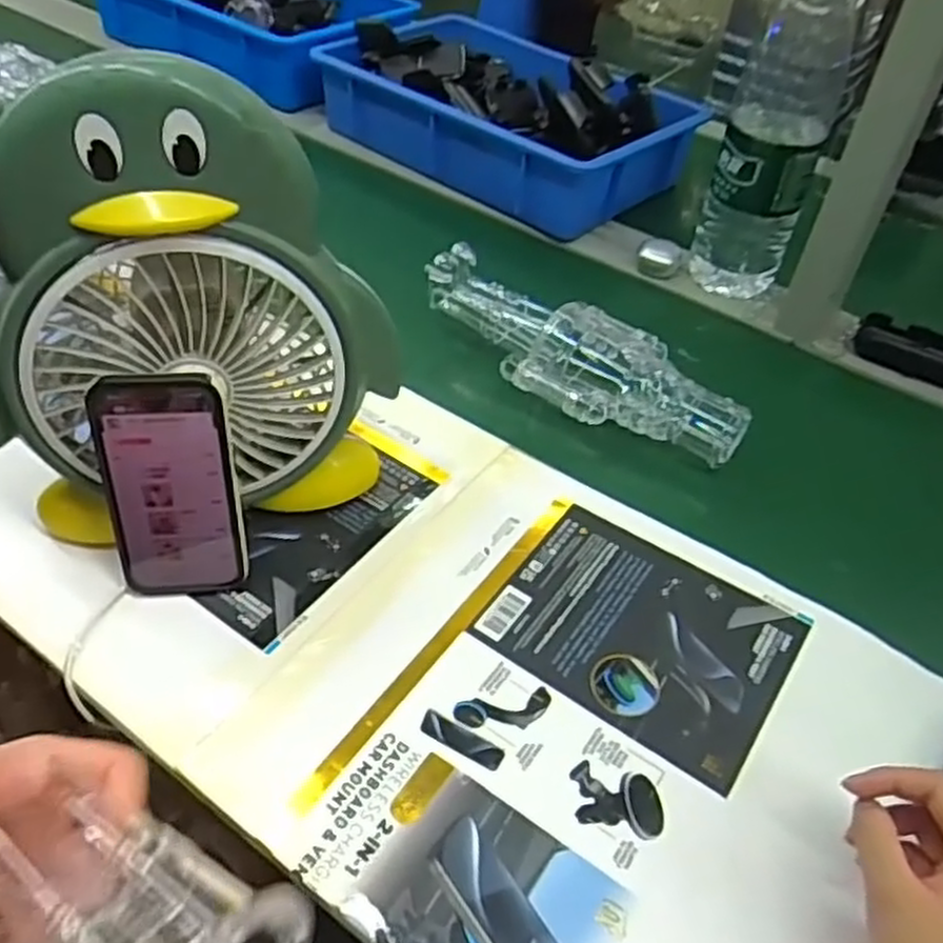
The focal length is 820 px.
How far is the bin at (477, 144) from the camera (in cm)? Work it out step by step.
Edge pixels: (310, 51), (672, 185)
Real size parallel to the image plane ~ 46.4 cm
Size in the image = sqrt((672 - 310)**2 + (185 - 51)**2) = 386 px
Depth = focal length * real size / size in the image = 820 * 46.4 / 386 = 98.6 cm
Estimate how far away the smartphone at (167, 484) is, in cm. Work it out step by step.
Edge pixels: (148, 376), (190, 594)
Real size parallel to the image plane ~ 13.6 cm
Size in the image = sqrt((190 - 148)**2 + (594 - 376)**2) = 222 px
Depth = focal length * real size / size in the image = 820 * 13.6 / 222 = 50.2 cm
